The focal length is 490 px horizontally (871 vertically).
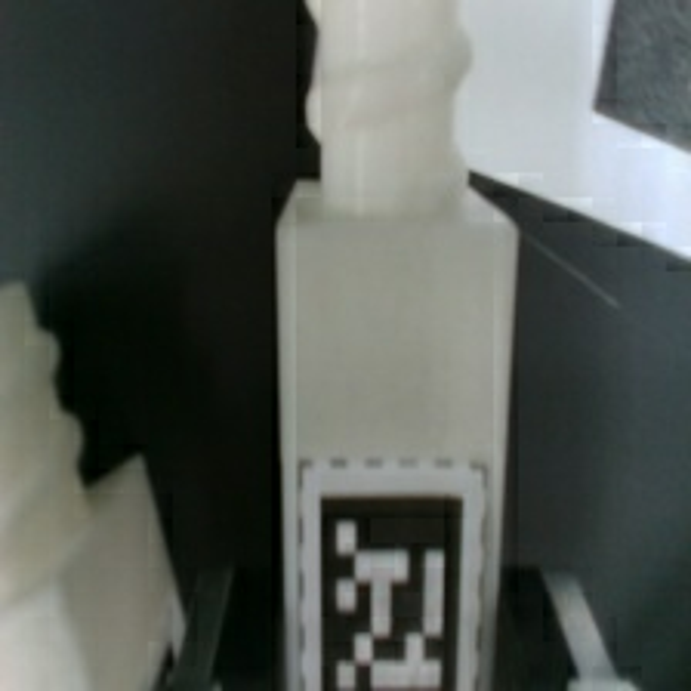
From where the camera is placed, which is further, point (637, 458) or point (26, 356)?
point (637, 458)

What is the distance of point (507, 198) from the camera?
0.313 ft

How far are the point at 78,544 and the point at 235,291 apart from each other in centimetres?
3.7

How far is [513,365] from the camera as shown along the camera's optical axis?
101 mm

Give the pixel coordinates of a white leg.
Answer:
(387, 340)

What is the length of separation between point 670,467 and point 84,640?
0.114 meters

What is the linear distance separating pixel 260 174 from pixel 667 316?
0.083 meters

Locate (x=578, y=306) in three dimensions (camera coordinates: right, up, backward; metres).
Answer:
(0.046, 0.004, -0.098)

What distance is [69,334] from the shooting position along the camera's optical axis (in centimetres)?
9.8

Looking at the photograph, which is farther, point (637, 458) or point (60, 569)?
point (637, 458)

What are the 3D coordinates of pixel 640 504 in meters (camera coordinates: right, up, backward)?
(0.061, -0.020, -0.103)

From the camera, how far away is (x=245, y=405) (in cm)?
10.0

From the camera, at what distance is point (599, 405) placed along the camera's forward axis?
0.330ft

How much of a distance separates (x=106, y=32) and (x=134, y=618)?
0.202 ft

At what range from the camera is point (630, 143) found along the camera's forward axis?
9.4cm

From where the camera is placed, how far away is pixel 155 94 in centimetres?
9.2

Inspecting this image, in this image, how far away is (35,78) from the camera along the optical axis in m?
0.091
